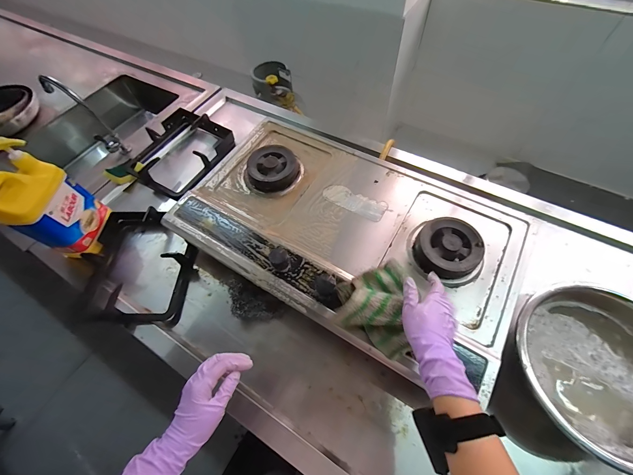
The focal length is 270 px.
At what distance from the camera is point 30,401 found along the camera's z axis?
51.48 inches

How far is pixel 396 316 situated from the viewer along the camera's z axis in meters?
0.445

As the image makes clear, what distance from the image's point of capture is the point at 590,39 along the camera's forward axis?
1.282 metres

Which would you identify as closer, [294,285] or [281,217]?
[294,285]

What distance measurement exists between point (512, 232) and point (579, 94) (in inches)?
57.02

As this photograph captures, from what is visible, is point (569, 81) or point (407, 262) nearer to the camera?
point (407, 262)

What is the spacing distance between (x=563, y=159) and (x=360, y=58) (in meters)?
1.360

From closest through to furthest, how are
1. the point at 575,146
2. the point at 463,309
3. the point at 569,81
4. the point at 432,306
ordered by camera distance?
the point at 432,306 → the point at 463,309 → the point at 569,81 → the point at 575,146

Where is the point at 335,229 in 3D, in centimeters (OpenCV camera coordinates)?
(4.3, -1.8, 61.6)

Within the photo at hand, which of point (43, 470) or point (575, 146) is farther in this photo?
point (575, 146)

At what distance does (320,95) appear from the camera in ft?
5.517

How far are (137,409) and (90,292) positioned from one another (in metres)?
1.159

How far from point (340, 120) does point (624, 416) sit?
68.62 inches

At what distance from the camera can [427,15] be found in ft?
4.714

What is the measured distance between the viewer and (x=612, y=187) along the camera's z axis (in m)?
1.626

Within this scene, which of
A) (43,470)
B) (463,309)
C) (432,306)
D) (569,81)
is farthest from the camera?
(569,81)

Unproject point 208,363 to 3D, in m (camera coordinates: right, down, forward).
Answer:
(-0.163, 0.190, 0.414)

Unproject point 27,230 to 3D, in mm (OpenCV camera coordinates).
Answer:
(-622, -14, 589)

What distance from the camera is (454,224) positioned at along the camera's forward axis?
0.572 meters

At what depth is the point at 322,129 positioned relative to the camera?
181.5 cm

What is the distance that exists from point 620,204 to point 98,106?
106.89 inches

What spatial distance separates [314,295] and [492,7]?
1774 millimetres

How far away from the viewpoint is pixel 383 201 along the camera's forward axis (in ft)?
2.116
